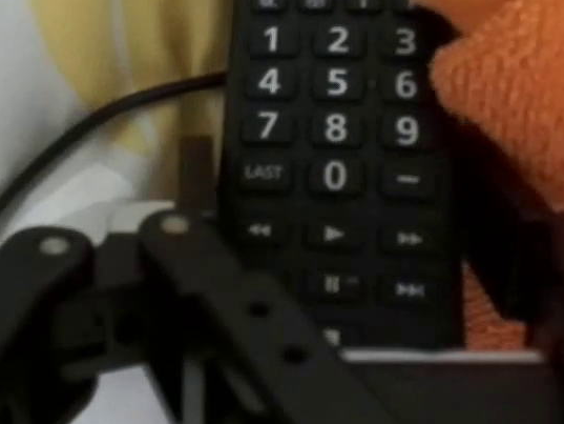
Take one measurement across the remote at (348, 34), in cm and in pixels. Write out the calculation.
Physical size ~ 4.7 cm
Edges: (231, 37), (444, 32)
Size in pixels = sqrt((444 - 231)**2 + (37 - 32)**2) = 213 px
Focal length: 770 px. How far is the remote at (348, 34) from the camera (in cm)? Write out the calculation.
Depth = focal length * physical size / size in pixels = 770 * 4.7 / 213 = 17.0 cm
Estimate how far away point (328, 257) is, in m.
0.158
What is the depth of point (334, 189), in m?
0.160
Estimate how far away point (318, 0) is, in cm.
17.5
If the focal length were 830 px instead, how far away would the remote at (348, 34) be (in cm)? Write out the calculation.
Depth = focal length * physical size / size in pixels = 830 * 4.7 / 213 = 18.3 cm
